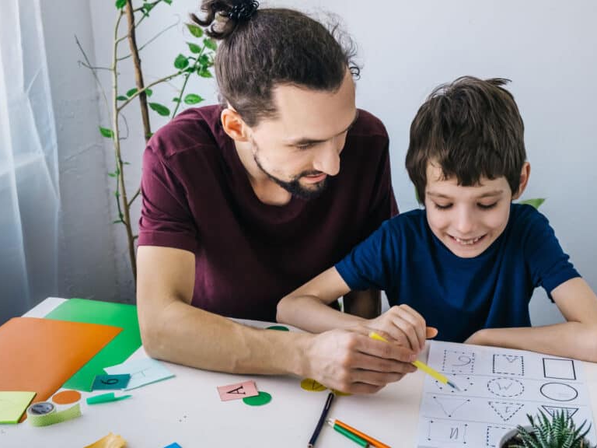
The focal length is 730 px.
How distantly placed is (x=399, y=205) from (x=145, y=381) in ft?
3.71

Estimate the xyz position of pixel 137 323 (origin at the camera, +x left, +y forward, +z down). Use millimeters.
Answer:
(282, 1262, 175)

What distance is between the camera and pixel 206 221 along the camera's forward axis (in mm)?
1313

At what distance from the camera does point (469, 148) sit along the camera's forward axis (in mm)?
1215

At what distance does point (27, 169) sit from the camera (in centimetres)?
170

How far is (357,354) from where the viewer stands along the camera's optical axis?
1.00 meters

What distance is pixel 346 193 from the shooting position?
1404 millimetres

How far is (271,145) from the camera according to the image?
1.21m

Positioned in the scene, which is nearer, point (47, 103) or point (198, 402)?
point (198, 402)

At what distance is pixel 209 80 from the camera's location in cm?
203

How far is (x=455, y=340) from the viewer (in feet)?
4.49

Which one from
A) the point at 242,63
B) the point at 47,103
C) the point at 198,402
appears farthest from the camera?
the point at 47,103

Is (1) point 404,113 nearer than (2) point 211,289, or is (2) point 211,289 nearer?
(2) point 211,289

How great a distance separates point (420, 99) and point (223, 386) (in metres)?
1.10

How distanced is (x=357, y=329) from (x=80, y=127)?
49.9 inches

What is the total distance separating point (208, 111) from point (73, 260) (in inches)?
35.3

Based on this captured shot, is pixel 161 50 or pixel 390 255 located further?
pixel 161 50

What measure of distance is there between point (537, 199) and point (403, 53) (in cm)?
49

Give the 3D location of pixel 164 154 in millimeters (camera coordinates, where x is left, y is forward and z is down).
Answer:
(240, 1288, -124)

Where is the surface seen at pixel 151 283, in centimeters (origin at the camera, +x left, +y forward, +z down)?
(25, 120, 10)

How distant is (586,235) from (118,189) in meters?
1.31

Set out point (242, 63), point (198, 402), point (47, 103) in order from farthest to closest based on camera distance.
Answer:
point (47, 103) > point (242, 63) > point (198, 402)

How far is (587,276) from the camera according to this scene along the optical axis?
1938 mm
